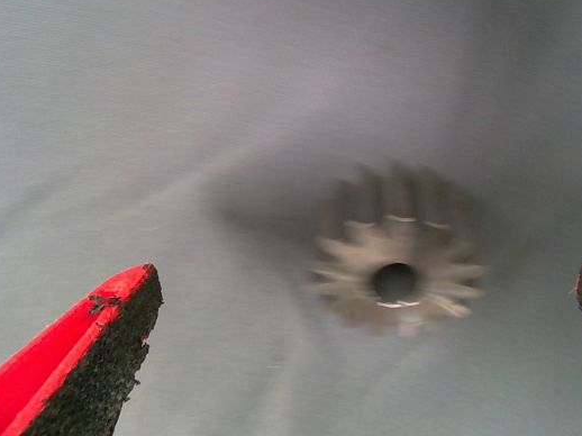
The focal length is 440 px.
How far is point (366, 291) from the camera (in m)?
0.11
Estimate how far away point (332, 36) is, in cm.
9.8
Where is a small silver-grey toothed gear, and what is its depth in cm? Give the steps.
Pixel: (398, 270)
Opposite edges: (398, 164), (398, 330)
Size in the image = 330 − 164 = 166 px
True size ≈ 4.5 cm
Depth = focal length × true size ÷ size in the image = 440 × 4.5 ÷ 166 = 11.9 cm
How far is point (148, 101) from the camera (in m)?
0.11
